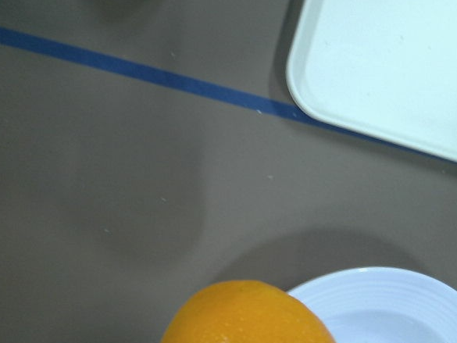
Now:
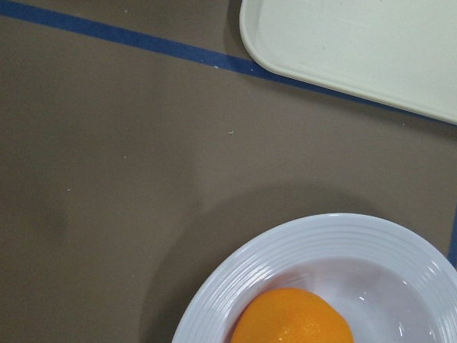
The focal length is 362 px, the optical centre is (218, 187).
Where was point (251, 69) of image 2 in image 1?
[294, 115]
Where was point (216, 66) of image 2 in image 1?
[258, 110]
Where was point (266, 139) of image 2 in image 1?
[305, 184]
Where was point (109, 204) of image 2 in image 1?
[147, 244]
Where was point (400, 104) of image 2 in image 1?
[444, 154]
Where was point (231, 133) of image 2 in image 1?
[270, 177]
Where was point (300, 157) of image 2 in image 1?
[338, 203]
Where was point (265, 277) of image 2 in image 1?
hidden
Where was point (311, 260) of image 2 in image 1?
[347, 313]
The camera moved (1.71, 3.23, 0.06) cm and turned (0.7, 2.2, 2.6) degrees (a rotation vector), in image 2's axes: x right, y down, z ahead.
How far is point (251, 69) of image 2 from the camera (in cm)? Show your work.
Match in image 1: (294, 115)
Lens distortion: small
Without the rotation = (294, 115) rotated by (-0.7, -2.2, -2.6) degrees = (276, 117)
Disparity in y = 117 - 69 = 48 px
Pixels from centre = 117 - 187 = -70 px
Depth = (focal length * move down - pixels from centre * move ahead) / disparity = (362 * 3.23 - (-70) * 0.06) / 48 = (1169.26 - (-4.2)) / 48 = 1173.46 / 48 = 24.4 cm
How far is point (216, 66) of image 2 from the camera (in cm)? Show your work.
Match in image 1: (258, 110)
Lens distortion: small
Without the rotation = (258, 110) rotated by (-0.7, -2.2, -2.6) degrees = (240, 113)
Disparity in y = 113 - 66 = 47 px
Pixels from centre = 113 - 187 = -74 px
Depth = (focal length * move down - pixels from centre * move ahead) / disparity = (362 * 3.23 - (-74) * 0.06) / 47 = (1169.26 - (-4.44)) / 47 = 1173.7 / 47 = 25.0 cm
